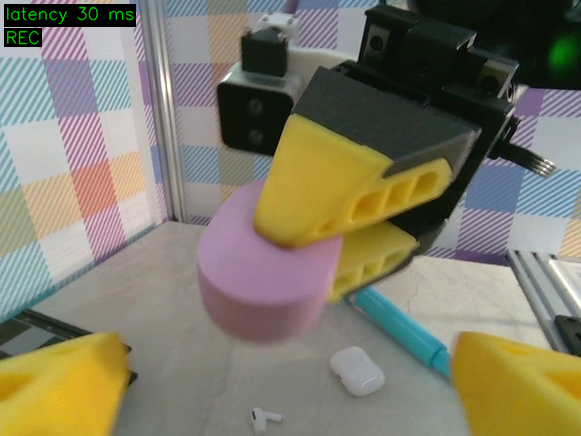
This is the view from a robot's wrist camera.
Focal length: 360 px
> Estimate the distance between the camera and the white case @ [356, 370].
About 38.8 centimeters
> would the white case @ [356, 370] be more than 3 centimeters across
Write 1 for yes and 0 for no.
1
